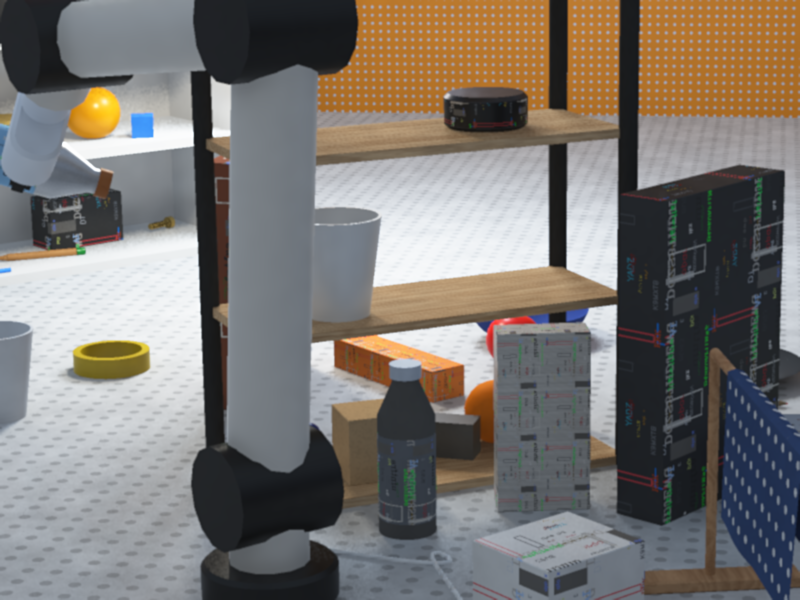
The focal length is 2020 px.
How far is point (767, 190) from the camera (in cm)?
197.6
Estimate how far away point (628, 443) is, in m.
1.94
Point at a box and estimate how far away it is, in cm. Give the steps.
Location: (542, 416)
Edges: (542, 324), (542, 510)
Size in pixels = 510 - 324 = 186 px
Physical size: about 18.4 cm
Distance = focal length * physical size / size in pixels = 2020 * 18.4 / 186 = 199.8 cm
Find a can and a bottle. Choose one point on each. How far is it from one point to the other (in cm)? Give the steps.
Can: at (485, 109), depth: about 200.4 cm
Bottle: at (406, 456), depth: about 188.6 cm
Gap across the image: about 34.3 cm
Depth gap = 200.4 - 188.6 = 11.8 cm
Total distance = sqrt(gap across the image^2 + depth gap^2) = sqrt(34.3^2 + 11.8^2) = 36.3 cm
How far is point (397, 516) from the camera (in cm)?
190.2
